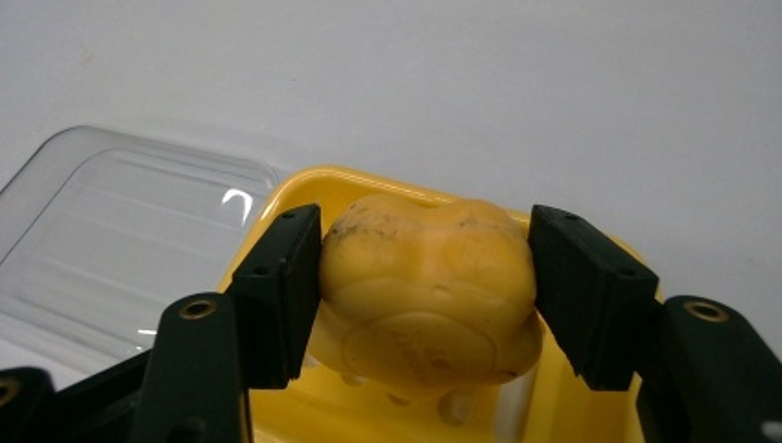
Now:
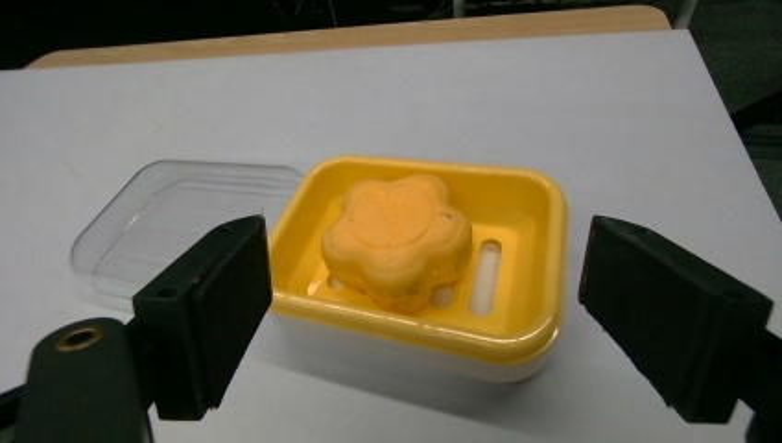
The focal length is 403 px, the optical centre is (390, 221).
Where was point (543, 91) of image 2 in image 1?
[615, 60]
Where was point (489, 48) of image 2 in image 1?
out of view
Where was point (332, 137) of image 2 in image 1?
[318, 103]
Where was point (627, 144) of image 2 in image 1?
[731, 166]
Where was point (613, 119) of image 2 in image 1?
[713, 119]
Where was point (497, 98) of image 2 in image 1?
[549, 65]
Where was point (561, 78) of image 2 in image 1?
[643, 41]
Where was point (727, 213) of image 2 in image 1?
out of view
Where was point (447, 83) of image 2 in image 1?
[481, 32]
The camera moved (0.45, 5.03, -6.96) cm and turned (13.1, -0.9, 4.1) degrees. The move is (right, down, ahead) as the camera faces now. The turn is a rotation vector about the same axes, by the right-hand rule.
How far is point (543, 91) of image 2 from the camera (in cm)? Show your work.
Same point in image 1: (615, 60)
Lens distortion: small
Corrected for the turn = (615, 60) rotated by (-13.1, 0.9, -4.1) degrees = (600, 144)
Shift in x = 600 - 543 = 57 px
Pixels from centre = 600 - 390 = 210 px
Depth = (focal length * move right - pixels from centre * move ahead) / shift = (403 * 0.45 - 210 * (-6.96)) / 57 = (181.35 - (-1461.6)) / 57 = 1642.95 / 57 = 28.8 cm
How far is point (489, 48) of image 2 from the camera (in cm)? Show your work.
Same point in image 1: out of view, so can't triangulate
Depth ≈ 33.5 cm
